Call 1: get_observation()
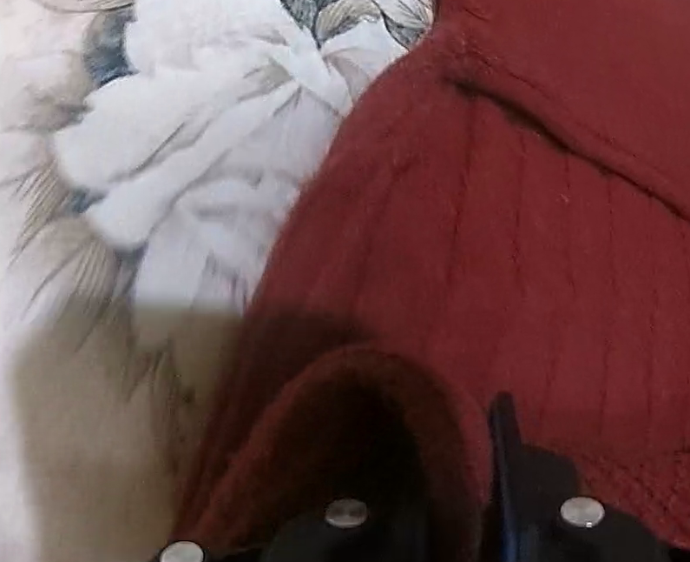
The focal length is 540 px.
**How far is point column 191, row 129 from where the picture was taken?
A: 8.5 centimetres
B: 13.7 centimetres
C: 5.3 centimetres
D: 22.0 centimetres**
B

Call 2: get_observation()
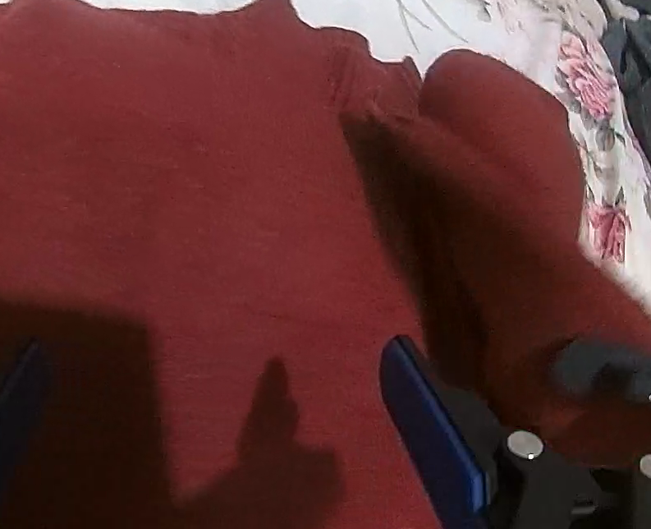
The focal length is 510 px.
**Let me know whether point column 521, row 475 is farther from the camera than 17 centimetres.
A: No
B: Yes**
A

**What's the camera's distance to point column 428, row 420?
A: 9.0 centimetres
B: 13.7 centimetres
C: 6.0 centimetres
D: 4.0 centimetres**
A

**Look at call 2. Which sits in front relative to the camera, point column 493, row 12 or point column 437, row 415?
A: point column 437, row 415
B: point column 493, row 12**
A

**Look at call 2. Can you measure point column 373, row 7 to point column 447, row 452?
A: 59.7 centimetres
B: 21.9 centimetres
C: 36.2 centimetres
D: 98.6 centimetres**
C

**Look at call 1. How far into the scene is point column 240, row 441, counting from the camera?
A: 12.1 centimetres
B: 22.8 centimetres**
A

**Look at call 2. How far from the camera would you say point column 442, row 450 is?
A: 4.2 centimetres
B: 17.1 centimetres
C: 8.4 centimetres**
C

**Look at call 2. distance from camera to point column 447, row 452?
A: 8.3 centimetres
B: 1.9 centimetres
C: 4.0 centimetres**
A

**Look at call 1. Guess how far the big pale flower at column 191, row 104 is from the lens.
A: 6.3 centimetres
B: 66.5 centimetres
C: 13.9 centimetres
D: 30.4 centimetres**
C

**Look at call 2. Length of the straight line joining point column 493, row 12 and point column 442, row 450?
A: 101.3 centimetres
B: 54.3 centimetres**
B

